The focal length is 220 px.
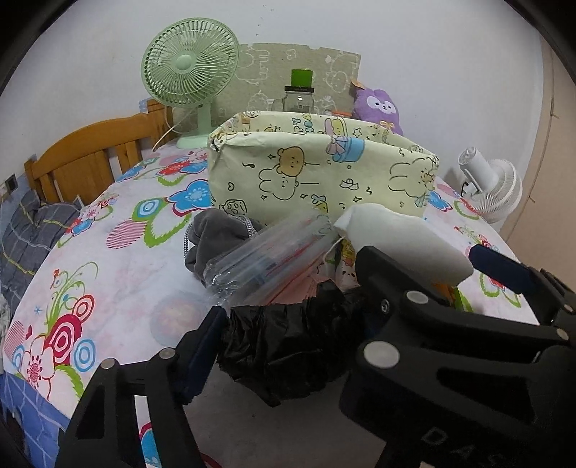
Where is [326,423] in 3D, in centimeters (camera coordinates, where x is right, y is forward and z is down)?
(2.0, 9.3, 9.4)

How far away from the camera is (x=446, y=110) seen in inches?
20.50

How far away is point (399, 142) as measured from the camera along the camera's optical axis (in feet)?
0.664

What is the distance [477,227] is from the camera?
10.25 inches

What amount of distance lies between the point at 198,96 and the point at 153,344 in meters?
0.459

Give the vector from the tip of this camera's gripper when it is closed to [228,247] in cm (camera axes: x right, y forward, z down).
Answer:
(-4.0, 1.0, -3.7)

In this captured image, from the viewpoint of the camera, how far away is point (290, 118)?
25.0cm

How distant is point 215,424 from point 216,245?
10.9 centimetres

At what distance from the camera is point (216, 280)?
0.127 meters

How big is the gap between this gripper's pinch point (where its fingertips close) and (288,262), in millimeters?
31

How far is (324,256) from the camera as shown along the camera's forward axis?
0.167 meters

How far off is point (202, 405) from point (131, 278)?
126mm

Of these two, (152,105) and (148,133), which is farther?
(148,133)

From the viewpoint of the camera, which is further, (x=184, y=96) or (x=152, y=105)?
(x=152, y=105)

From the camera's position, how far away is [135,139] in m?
0.512

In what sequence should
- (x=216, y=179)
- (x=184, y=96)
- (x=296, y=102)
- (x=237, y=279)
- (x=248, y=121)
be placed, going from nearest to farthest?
(x=237, y=279) → (x=216, y=179) → (x=248, y=121) → (x=184, y=96) → (x=296, y=102)

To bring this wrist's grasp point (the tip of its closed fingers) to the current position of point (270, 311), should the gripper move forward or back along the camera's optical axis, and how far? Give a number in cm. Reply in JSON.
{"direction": "back", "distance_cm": 3.1}

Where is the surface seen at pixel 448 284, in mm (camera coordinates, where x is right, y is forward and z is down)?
(92, 104, 19)

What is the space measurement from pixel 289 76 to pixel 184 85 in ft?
1.044

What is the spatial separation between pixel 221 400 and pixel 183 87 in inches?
19.49

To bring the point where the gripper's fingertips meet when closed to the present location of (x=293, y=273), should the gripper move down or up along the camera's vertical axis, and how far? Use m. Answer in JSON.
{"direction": "up", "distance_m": 0.021}

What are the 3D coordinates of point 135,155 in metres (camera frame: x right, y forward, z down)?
(-0.515, 0.551, -0.318)

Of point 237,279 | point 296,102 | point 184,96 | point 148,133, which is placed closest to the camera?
point 237,279

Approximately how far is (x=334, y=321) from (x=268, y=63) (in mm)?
667

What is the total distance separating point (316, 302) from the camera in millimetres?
97

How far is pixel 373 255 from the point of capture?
0.090 m
